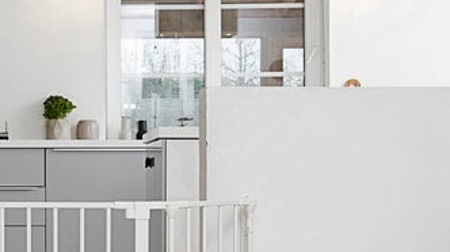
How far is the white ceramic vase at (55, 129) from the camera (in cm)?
628.9
